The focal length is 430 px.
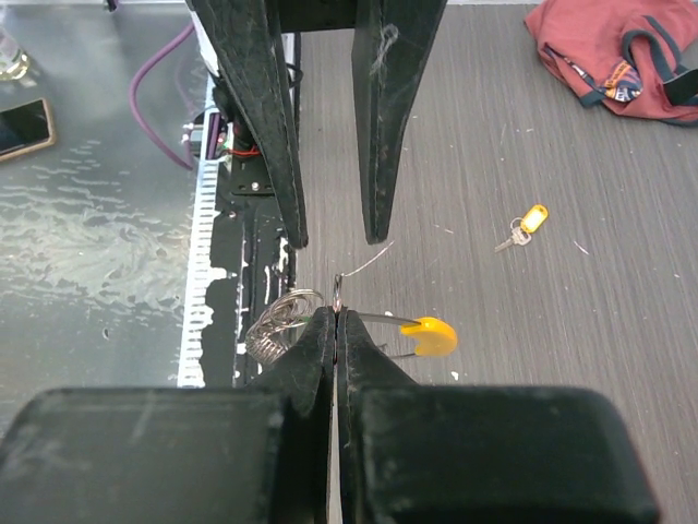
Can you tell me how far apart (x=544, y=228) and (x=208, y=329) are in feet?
1.472

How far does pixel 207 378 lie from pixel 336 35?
53.8 centimetres

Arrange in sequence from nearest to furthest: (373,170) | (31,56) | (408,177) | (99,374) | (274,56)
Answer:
(274,56)
(373,170)
(99,374)
(408,177)
(31,56)

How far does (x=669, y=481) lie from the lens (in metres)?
0.468

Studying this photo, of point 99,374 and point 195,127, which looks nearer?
point 99,374

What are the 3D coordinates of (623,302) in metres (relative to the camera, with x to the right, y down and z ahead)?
(0.350, 0.045, 0.531)

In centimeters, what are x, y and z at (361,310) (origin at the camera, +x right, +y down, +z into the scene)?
(2.3, 5.4, 52.8)

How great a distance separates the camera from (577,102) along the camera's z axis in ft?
2.050

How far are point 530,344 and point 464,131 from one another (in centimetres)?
30.6

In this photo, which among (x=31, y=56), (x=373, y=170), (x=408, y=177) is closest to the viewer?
(x=373, y=170)

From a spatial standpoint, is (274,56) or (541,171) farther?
(541,171)

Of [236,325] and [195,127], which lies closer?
[236,325]

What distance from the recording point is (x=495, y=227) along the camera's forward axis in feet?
1.845

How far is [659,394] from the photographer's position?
1.628ft

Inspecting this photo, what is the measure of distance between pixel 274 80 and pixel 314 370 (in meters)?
0.072

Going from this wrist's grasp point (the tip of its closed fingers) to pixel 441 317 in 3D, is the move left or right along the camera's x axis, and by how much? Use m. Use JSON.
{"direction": "right", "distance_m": 0.122}

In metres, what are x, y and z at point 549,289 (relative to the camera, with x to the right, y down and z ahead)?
(0.259, 0.029, 0.536)

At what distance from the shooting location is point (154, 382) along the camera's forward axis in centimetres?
50.0

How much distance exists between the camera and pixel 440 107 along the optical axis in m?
0.622

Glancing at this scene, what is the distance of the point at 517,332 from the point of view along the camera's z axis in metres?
0.519

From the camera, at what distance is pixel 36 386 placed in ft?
1.630

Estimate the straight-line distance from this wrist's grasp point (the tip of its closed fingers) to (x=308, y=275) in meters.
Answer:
0.395

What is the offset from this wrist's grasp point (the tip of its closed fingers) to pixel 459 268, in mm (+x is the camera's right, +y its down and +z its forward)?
(151, -16, 396)

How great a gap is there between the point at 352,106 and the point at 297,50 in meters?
0.131

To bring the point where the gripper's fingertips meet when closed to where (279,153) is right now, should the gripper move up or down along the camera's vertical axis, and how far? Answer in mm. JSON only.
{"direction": "up", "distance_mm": 50}

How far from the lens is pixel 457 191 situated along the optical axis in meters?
0.579

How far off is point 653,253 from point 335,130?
1.493ft
